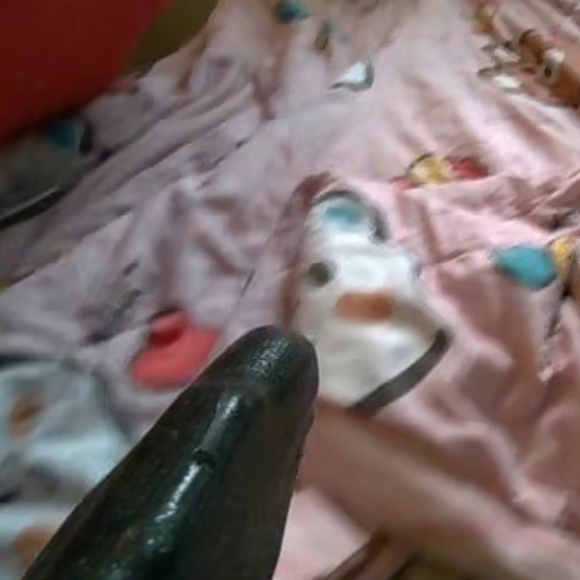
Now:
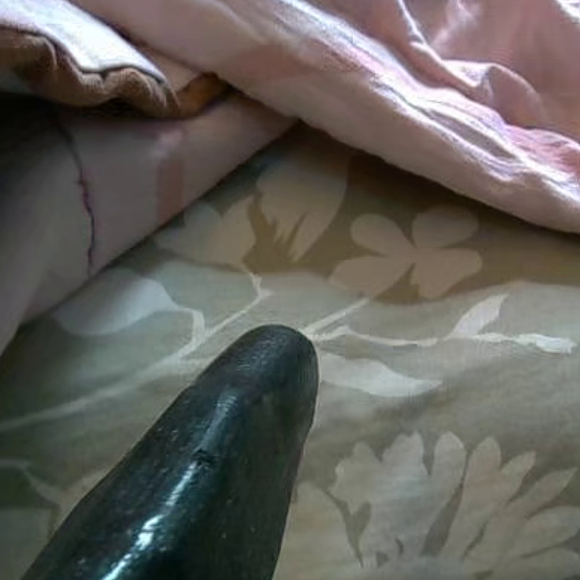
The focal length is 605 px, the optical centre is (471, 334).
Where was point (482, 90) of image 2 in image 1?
[559, 520]
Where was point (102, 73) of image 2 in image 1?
[337, 569]
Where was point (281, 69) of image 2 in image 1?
[433, 535]
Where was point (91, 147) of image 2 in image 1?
out of view
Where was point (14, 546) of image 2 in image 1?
out of view
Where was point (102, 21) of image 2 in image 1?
[329, 503]
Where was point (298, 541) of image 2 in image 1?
out of view
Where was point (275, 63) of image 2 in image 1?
[430, 532]
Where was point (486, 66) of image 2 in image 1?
[562, 501]
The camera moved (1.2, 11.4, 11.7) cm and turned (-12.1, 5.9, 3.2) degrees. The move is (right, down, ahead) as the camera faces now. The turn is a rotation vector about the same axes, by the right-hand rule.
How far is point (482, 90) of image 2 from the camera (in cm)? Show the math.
In image 1: (559, 520)
Lens distortion: small
With the camera's turn undone = (559, 520) rotated by (12.1, -5.9, -3.2) degrees = (500, 382)
Shift in y = 382 - 90 = 292 px
Pixels from centre = 382 - 334 = 48 px
Depth = (focal length * move down - pixels from centre * move ahead) / shift = (605 * 11.4 - 48 * 11.7) / 292 = (6897 - 561.6) / 292 = 6335.4 / 292 = 21.7 cm
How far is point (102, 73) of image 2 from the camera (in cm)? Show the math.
In image 1: (337, 569)
Lens distortion: too large to triangulate
Depth by eye: about 14.9 cm
